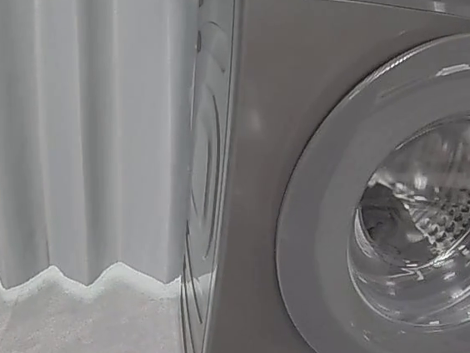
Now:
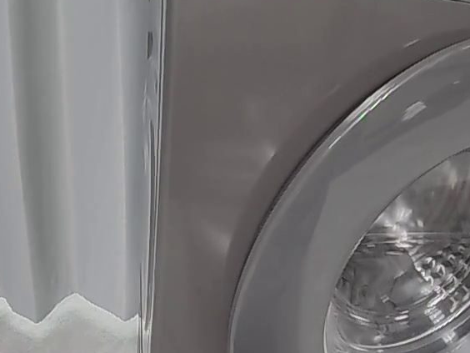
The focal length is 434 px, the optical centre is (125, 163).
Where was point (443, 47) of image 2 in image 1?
[419, 42]
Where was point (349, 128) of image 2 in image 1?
[355, 94]
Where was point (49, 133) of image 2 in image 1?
[105, 117]
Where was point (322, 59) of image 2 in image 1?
[337, 50]
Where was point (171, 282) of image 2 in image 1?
[236, 203]
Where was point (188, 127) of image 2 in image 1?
[252, 93]
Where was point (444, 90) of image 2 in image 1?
[420, 71]
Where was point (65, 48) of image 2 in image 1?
[121, 44]
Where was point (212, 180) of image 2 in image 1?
[266, 129]
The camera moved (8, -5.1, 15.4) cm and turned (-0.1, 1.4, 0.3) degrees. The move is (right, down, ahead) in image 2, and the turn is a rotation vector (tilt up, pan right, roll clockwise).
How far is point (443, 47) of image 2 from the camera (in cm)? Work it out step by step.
Same point in image 1: (419, 42)
Lens distortion: too large to triangulate
Depth ≈ 27.4 cm
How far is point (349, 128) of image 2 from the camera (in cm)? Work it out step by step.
Same point in image 1: (355, 94)
Lens distortion: too large to triangulate
Depth ≈ 27.8 cm
